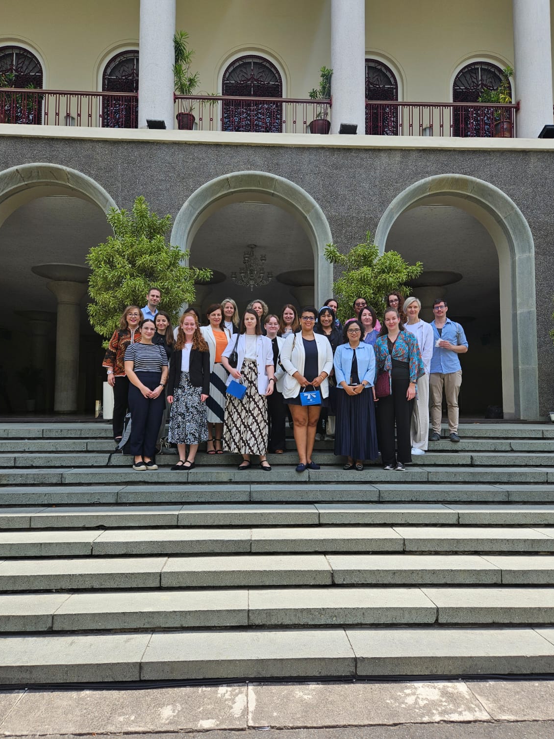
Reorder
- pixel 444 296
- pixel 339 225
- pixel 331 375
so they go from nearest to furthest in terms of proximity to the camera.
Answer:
pixel 331 375, pixel 339 225, pixel 444 296

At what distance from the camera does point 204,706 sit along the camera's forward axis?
3017 millimetres

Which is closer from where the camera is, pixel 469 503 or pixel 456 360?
pixel 469 503

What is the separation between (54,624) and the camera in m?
3.73

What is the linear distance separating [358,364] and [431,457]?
5.02ft

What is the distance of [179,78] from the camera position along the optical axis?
11.2 meters

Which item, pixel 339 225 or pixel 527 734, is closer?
pixel 527 734

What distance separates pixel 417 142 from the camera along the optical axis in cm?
1079

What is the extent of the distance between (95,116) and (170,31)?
2858 millimetres

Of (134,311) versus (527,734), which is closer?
(527,734)

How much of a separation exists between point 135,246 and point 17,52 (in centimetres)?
918

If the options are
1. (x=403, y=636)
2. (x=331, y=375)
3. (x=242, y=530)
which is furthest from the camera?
(x=331, y=375)

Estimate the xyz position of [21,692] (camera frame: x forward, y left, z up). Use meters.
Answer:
(3.20, 1.52, -1.92)

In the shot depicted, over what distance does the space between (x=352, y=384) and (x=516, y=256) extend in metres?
6.43

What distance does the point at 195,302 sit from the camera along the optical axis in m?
19.2

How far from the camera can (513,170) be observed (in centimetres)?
1089

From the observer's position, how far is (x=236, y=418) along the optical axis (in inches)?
241

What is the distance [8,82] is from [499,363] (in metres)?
21.8

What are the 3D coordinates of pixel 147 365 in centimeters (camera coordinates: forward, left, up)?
(615, 147, 5)

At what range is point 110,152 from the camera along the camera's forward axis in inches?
415

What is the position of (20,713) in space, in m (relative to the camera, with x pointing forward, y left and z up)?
(2.97, 1.42, -1.90)

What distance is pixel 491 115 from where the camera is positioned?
39.0ft

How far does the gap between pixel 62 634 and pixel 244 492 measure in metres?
2.22
